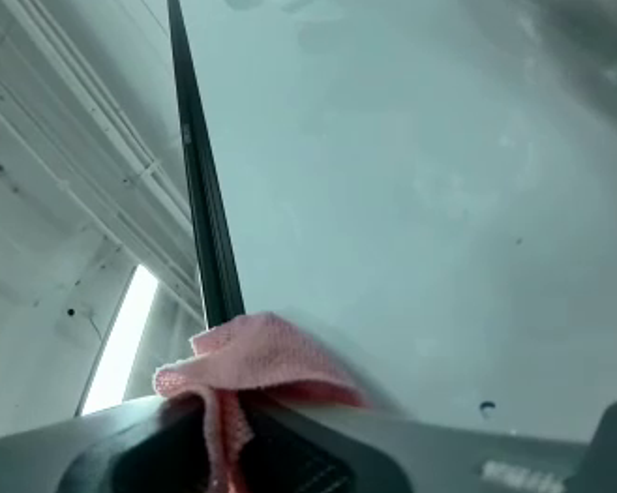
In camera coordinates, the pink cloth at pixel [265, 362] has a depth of 10.3 cm.
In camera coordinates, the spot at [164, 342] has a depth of 231.8 cm.
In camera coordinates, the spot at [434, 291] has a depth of 13.3 cm.
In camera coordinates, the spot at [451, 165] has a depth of 14.6 cm.
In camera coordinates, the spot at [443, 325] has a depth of 12.9 cm.
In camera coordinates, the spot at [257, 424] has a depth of 8.3 cm.
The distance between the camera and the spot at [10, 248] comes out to 119.1 cm.
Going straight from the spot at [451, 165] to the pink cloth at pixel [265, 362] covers 13.0 cm.
